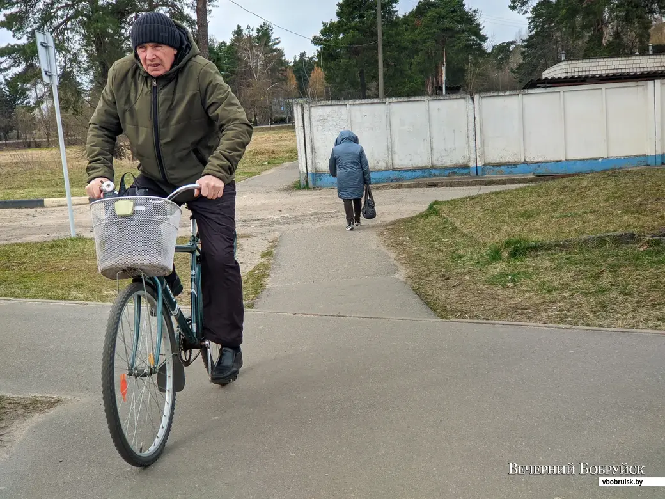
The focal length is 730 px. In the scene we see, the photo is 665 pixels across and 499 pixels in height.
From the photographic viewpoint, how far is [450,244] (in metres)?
9.80

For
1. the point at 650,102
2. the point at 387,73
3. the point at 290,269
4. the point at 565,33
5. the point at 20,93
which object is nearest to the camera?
the point at 290,269

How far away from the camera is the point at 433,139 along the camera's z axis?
20547 mm

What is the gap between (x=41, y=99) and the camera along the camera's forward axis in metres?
32.0

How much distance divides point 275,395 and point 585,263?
439 centimetres

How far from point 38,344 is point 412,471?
344 centimetres

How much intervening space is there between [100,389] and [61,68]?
3196 centimetres

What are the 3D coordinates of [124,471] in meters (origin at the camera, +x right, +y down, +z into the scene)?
(-0.95, 1.01, 3.32)

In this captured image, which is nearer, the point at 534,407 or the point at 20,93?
the point at 534,407

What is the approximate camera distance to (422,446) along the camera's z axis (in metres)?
3.47

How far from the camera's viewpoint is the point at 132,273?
3336 mm

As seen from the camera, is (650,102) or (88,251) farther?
(650,102)

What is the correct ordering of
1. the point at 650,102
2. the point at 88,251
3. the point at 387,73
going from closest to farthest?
the point at 88,251, the point at 650,102, the point at 387,73

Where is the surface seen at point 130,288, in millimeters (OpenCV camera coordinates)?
(-926, 180, 3340)

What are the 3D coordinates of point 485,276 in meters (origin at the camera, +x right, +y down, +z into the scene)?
(1.60, 0.28, 7.63)

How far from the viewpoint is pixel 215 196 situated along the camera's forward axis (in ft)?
11.8

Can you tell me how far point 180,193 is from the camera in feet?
12.2

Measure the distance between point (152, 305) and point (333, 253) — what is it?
20.6ft

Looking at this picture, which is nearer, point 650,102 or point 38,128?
point 650,102

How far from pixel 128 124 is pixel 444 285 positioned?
169 inches

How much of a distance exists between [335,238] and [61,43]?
2559 centimetres

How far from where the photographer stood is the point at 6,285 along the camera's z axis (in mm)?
8039

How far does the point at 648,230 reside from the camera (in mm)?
8141
